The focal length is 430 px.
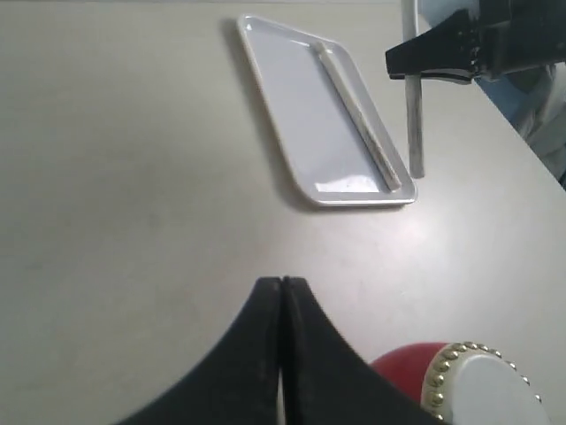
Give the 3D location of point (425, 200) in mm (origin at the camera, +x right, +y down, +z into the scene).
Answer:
(182, 10, 551)

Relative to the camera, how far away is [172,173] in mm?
359

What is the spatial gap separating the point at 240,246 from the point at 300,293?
0.846 feet

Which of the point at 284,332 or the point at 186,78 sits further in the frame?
the point at 186,78

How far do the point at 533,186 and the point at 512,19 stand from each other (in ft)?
1.908

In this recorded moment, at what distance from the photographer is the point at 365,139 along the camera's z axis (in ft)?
1.758

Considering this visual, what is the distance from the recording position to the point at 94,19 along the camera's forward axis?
40.1 centimetres

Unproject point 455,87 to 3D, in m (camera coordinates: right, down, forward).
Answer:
(0.319, -0.194, 0.805)

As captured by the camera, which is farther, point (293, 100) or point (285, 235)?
point (293, 100)

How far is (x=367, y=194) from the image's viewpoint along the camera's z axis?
19.15 inches

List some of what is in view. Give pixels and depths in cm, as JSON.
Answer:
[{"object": "tray", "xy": [300, 98], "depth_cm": 50.9}, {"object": "drum", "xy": [461, 384], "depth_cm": 25.8}]

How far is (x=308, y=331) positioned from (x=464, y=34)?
0.266 m

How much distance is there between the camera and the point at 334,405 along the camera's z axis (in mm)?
63

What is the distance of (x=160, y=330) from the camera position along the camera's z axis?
0.289 metres

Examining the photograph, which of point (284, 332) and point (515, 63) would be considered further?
point (515, 63)

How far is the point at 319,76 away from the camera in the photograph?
55.8 cm

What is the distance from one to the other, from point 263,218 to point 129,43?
20.6cm

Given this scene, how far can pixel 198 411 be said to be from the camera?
60 mm
